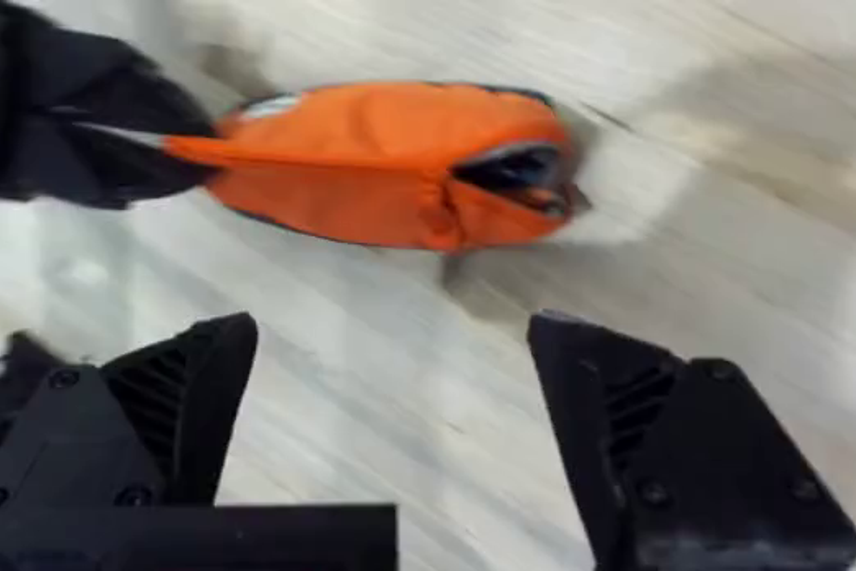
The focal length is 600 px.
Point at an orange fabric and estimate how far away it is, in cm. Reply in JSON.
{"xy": [338, 163], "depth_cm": 27.7}
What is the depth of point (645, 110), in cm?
30.6
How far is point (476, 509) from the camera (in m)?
0.400
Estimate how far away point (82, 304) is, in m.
0.510
